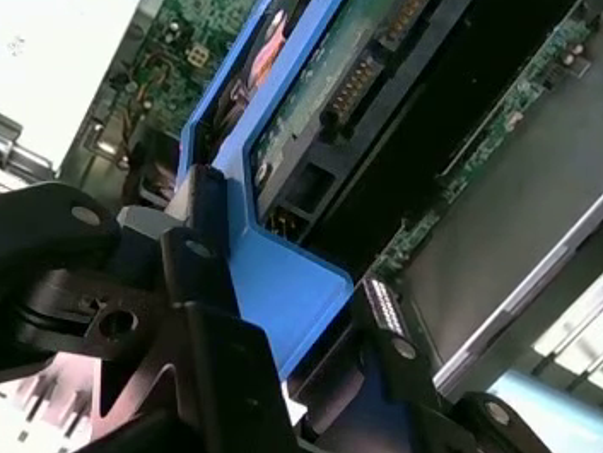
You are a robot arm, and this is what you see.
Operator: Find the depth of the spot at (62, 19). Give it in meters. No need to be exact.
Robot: 0.29
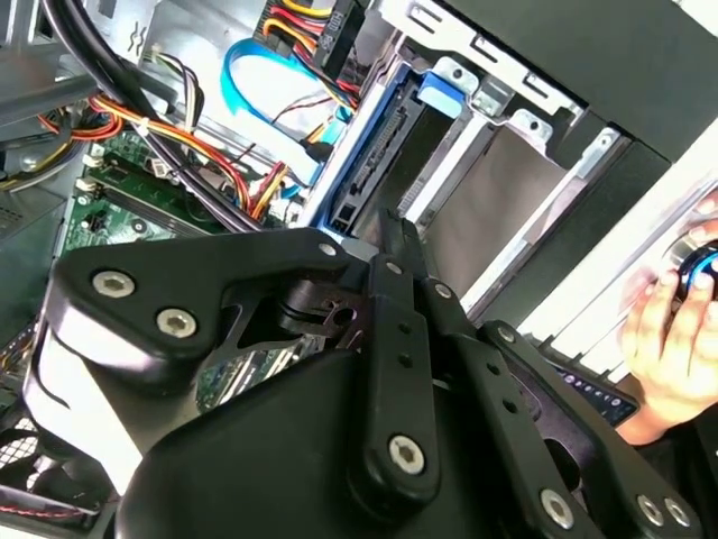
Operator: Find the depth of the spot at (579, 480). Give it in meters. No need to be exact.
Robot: 0.09
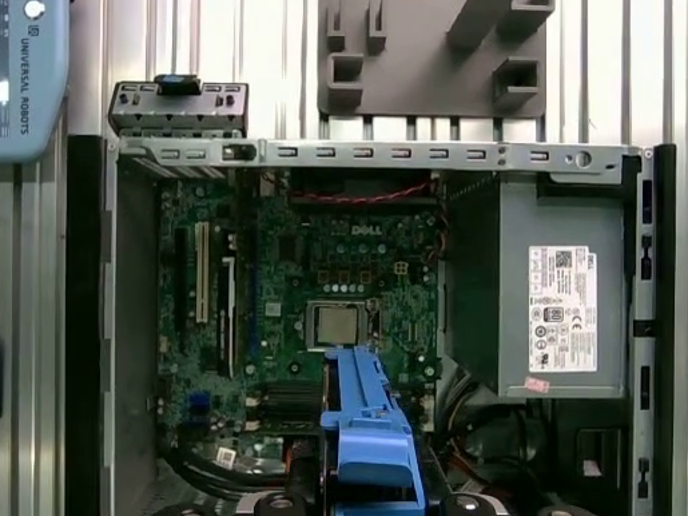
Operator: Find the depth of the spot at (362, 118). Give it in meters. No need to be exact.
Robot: 0.48
